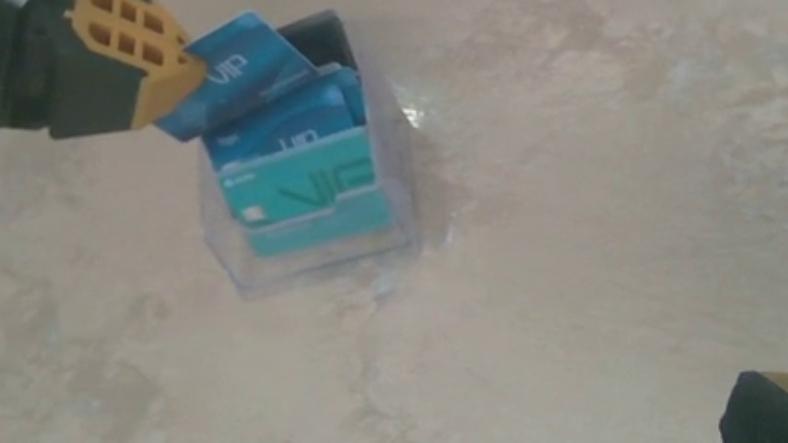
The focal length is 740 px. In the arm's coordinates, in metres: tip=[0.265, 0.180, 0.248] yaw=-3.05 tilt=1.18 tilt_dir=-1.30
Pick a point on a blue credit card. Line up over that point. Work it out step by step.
Blue credit card: pixel (314, 111)
Spot straight below the gripper: below the image
Gap right in the image: about -0.106 m
Gap up in the image: about 0.223 m
Image right, in the arm's axes = (cos(yaw), sin(yaw)) = (cos(-3.05), sin(-3.05)) = (-0.996, -0.091)
Image up, in the arm's axes = (-sin(yaw), cos(yaw)) = (0.091, -0.996)
Move = gap right * image right + gap up * image up = -0.106 * (-0.996, -0.091) + 0.223 * (0.091, -0.996) = (0.126, -0.212) m
Goal = tip + move = (0.265, 0.180) + (0.126, -0.212) = (0.391, -0.032) m
Distance to move = sqrt(0.126^2 + (-0.212)^2) = 0.247 m
Lined up before moving (within 0.02 m)? 0.247 >= 0.02, so no
